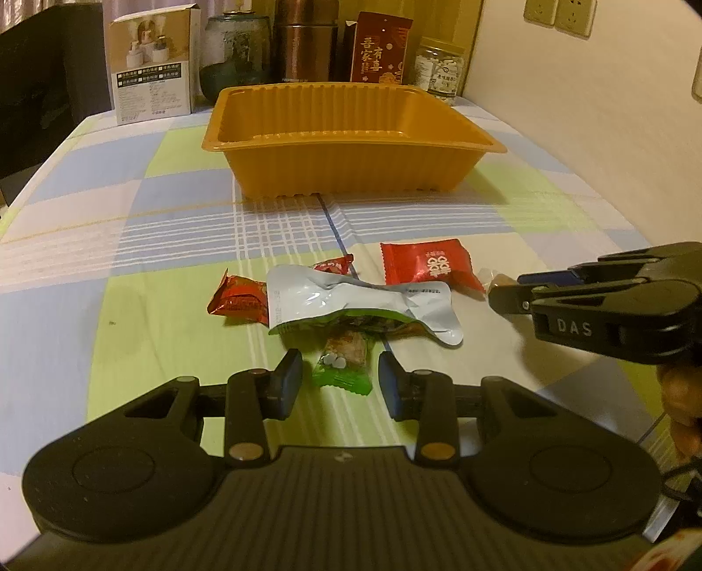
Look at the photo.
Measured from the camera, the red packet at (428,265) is 206 millimeters away.
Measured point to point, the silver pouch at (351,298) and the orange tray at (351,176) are 141 millimeters apart.
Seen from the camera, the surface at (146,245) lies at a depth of 221 millimeters.
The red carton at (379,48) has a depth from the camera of 479 millimeters.
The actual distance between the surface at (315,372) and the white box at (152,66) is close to 496 millimeters.
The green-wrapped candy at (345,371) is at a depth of 164 millimeters.
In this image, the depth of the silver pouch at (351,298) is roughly 174 millimeters.
